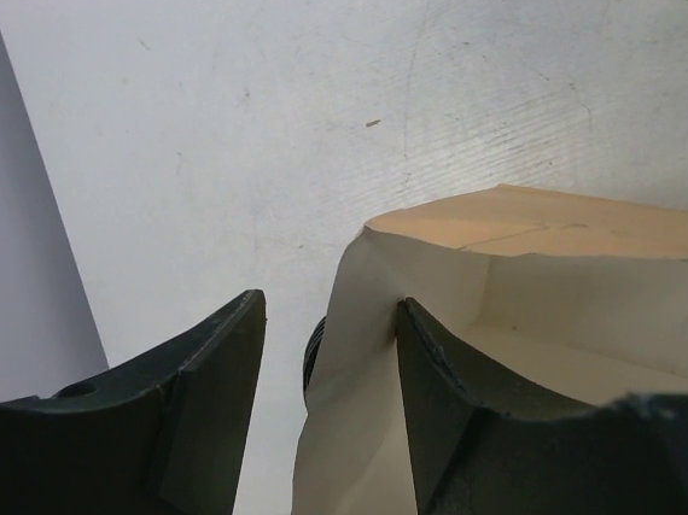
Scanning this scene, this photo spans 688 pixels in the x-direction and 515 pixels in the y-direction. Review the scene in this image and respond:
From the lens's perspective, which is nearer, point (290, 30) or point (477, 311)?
point (477, 311)

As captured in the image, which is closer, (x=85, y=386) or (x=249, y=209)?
(x=85, y=386)

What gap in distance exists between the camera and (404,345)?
12.8cm

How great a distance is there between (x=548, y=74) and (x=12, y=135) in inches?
23.26

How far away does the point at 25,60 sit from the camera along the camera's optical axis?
538mm

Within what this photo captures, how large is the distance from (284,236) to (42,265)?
32.7 cm

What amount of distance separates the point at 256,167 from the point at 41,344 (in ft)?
1.09

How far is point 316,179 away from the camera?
41.1cm

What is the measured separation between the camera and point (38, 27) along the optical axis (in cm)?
52.2

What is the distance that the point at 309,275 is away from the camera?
0.43 meters

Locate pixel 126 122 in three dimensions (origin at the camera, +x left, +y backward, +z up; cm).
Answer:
(22.7, -48.9, 14.1)

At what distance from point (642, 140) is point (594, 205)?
0.05 m

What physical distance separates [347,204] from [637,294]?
8.85 inches

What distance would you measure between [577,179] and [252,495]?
427mm

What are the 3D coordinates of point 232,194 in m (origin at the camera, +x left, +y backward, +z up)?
(0.105, -0.448, 0.059)

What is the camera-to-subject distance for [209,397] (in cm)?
9.3

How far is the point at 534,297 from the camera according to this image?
0.35 m

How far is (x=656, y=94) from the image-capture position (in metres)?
0.30

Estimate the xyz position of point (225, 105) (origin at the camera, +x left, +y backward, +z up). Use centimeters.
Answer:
(11.0, -43.7, 14.1)

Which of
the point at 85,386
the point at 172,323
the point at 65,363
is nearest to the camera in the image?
the point at 85,386

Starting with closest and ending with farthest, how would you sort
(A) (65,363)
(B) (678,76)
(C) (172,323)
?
(B) (678,76), (C) (172,323), (A) (65,363)

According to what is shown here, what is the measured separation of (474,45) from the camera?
0.34 m
